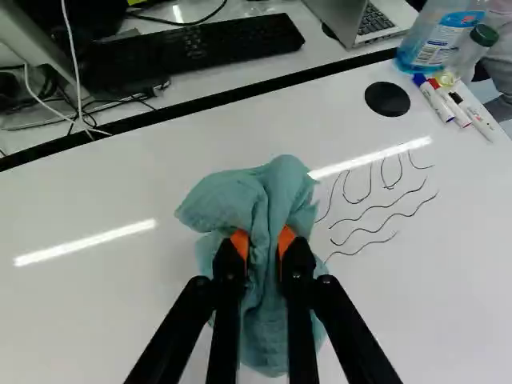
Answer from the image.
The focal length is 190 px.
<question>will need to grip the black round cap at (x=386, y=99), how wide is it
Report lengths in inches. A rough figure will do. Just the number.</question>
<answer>4</answer>
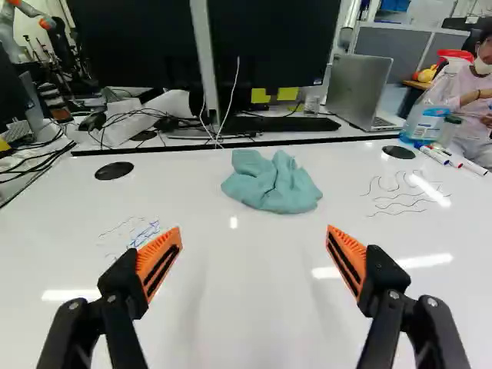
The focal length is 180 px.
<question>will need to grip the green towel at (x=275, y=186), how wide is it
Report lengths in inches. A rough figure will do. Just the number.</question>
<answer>8</answer>
